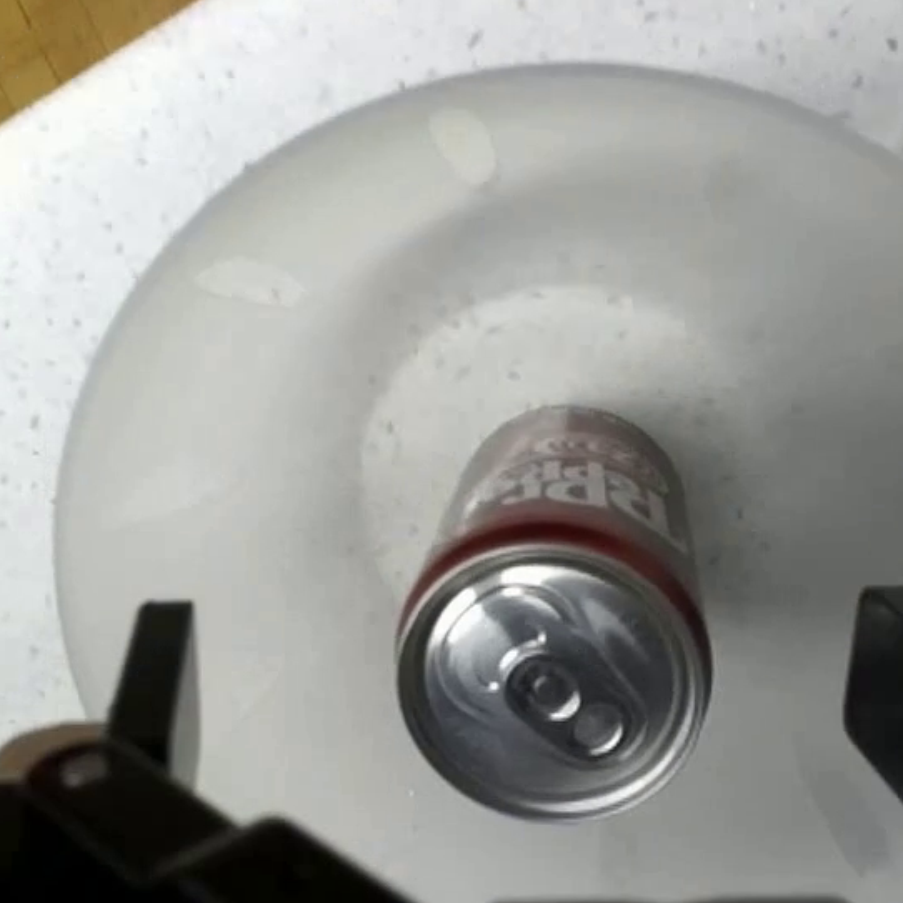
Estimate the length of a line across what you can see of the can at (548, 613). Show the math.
Physical span: about 4.7 cm
Endpoints: (404, 613), (700, 613)
Span in the image = 700 - 404 = 296 px
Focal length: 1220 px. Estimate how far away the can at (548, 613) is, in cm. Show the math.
Depth = focal length * physical span / span in the image = 1220 * 4.7 / 296 = 19.4 cm
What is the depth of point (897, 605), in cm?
15.0
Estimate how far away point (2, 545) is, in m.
0.36
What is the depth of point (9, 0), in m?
1.19
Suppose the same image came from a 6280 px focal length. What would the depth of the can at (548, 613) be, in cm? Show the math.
Depth = focal length * physical span / span in the image = 6280 * 4.7 / 296 = 99.7 cm
